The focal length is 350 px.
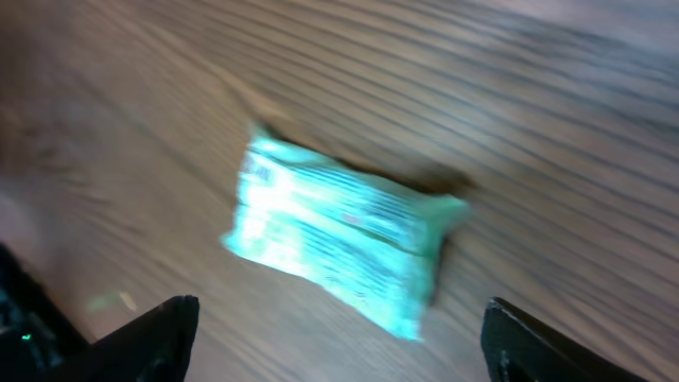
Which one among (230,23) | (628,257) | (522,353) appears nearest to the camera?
(522,353)

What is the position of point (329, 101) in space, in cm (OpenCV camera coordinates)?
(-0.4, -4.8, 18.8)

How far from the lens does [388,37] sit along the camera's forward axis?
0.166m

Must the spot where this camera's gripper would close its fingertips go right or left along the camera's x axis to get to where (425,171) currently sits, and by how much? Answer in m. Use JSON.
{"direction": "right", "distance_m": 0.045}

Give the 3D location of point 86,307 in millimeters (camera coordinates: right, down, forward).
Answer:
(-278, 131, 379)

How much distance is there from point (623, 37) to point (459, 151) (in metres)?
0.072

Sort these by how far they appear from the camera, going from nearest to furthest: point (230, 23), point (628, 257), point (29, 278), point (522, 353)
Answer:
point (522, 353) < point (628, 257) < point (230, 23) < point (29, 278)

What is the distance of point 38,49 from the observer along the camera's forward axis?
0.309m

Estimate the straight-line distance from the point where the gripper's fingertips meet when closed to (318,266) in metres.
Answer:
0.090

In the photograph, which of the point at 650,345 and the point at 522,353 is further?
the point at 650,345

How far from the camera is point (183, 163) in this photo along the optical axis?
25.4cm

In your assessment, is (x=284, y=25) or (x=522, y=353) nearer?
(x=522, y=353)

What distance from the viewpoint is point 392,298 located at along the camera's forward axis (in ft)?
0.545

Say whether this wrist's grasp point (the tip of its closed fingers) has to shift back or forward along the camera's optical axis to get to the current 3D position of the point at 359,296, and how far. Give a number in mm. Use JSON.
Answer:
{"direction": "forward", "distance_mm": 81}

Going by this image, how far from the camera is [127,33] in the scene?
251mm

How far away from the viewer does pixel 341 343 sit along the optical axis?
0.731ft

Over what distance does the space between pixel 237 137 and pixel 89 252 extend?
0.805ft

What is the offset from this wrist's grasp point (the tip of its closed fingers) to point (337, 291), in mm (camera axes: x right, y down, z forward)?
(1, 19, 86)

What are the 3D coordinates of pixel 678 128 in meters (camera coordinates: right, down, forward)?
(0.126, -0.022, 0.126)

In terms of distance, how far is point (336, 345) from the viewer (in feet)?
0.737

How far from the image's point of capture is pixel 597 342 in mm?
154

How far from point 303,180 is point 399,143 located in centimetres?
5.4

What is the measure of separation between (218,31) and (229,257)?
15.4cm

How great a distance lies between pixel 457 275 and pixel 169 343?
0.140 meters

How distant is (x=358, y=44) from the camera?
0.174 metres

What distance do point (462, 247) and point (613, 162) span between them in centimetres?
7.2
